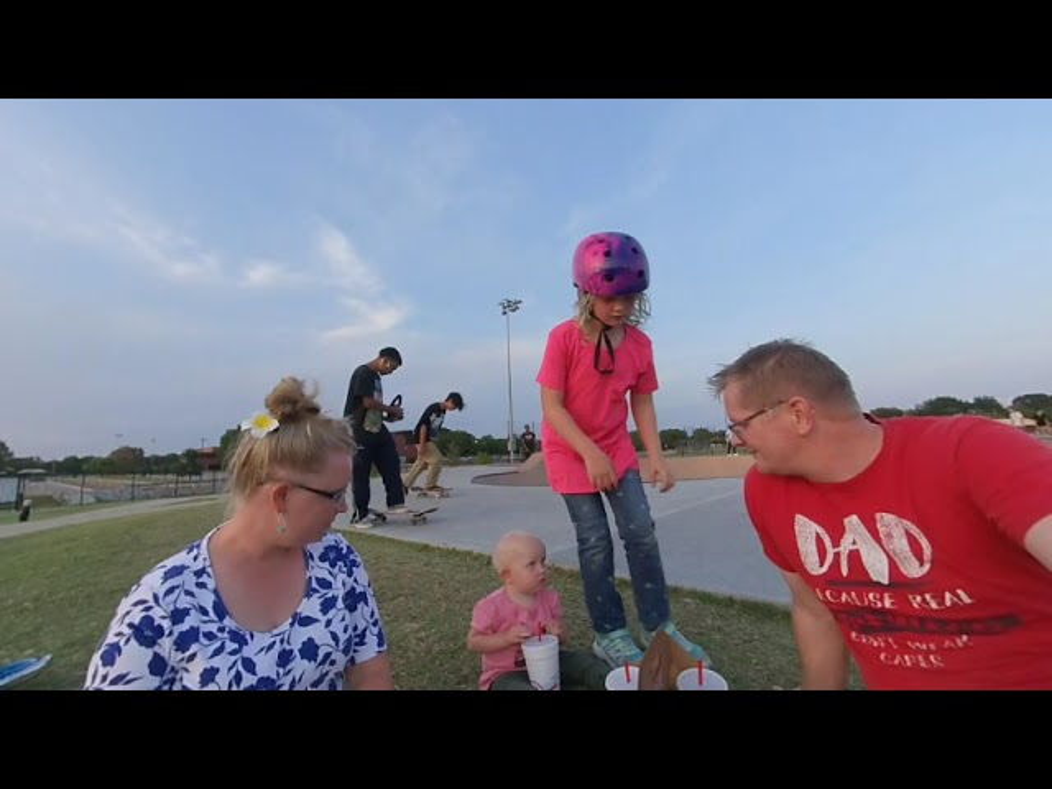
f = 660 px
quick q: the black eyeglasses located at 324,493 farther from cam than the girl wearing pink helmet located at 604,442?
No.
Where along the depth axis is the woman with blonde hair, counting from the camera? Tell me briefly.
Looks like 120 cm.
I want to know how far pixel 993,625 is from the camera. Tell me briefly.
Estimated at 106 cm.
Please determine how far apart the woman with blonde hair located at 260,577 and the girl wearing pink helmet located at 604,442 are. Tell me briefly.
Around 105 cm.
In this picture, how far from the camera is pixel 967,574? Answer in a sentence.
The depth is 106 cm.
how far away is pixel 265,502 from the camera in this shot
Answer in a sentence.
It's roughly 122 cm from the lens.
